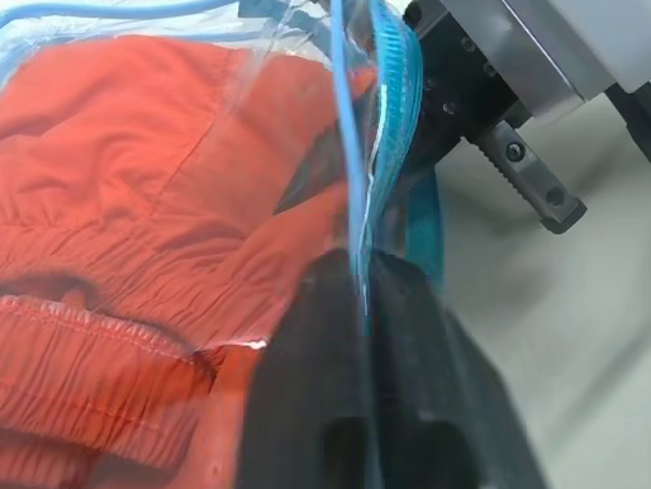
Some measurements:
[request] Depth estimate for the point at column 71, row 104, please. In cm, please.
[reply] 16.5 cm
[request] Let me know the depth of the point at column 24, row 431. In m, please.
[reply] 0.101 m
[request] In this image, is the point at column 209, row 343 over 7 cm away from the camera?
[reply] yes
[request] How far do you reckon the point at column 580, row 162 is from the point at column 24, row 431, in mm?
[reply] 200 mm
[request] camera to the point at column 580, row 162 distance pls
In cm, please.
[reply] 19.5 cm
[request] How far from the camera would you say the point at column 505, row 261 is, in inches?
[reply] 6.8 in
